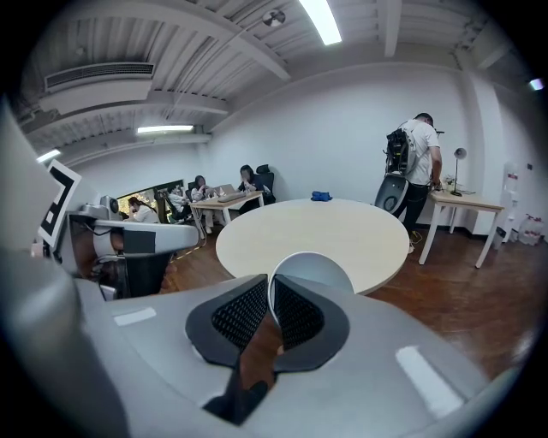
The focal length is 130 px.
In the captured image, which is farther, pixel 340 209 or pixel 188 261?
pixel 188 261

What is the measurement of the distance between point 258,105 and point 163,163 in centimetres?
279.7

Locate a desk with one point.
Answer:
[465, 200]

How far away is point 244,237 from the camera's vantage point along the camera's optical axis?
0.561 meters

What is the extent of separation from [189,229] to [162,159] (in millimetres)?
4060

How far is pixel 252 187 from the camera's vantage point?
1.926 metres

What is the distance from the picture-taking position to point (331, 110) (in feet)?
4.786

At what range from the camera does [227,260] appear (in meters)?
0.406

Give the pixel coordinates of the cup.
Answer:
[312,270]

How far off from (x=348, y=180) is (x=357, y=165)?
0.243m

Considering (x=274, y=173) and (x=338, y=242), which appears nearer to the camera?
(x=338, y=242)

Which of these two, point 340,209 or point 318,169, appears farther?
point 318,169

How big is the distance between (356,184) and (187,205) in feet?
11.601

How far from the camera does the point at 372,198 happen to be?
5.256 feet

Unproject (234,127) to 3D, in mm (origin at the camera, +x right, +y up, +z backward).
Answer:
(-887, 1919, -2485)

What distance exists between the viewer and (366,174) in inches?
60.89

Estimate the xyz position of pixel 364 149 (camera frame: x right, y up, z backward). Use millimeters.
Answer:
(1227, 889, -1444)

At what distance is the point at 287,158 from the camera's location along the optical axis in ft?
6.976

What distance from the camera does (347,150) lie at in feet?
5.173
